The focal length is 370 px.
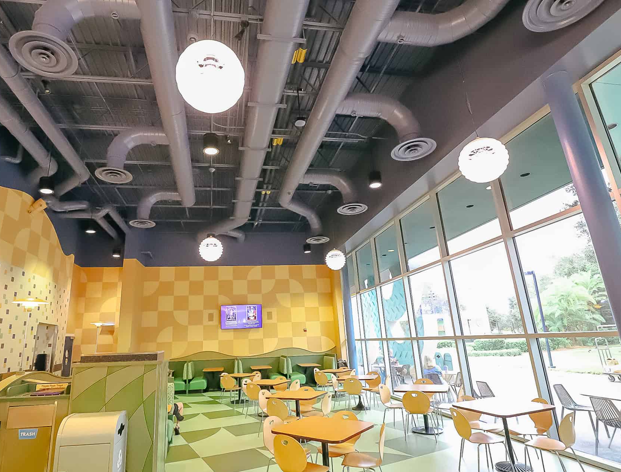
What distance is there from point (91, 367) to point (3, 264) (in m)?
5.02

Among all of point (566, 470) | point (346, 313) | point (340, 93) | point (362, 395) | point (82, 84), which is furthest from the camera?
point (346, 313)

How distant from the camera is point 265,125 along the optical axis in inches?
236

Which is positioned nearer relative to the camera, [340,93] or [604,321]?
[604,321]

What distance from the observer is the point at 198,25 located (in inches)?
207

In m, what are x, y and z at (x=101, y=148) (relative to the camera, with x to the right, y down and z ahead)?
(-4.61, -1.93, 8.37)

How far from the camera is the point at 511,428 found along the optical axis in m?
4.32

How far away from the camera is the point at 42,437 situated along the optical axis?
12.5ft

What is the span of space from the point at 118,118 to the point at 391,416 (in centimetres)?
795

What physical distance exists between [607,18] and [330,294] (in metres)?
11.0

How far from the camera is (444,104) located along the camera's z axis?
5969 millimetres

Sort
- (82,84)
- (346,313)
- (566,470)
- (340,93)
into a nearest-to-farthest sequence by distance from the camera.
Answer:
(566,470), (340,93), (82,84), (346,313)

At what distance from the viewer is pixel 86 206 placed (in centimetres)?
963

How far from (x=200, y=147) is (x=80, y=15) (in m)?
4.36

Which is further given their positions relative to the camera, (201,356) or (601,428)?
(201,356)

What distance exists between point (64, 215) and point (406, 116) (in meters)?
8.88

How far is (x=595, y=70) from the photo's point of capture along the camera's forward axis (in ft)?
13.2

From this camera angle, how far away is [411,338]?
827cm

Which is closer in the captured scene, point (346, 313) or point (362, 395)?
point (362, 395)

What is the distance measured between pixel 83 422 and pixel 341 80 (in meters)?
4.75

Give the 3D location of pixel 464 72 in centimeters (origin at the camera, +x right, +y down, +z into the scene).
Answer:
(228, -241, 549)

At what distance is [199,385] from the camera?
1119cm

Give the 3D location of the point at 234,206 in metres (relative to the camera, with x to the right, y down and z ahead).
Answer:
(-2.11, -0.81, 10.50)
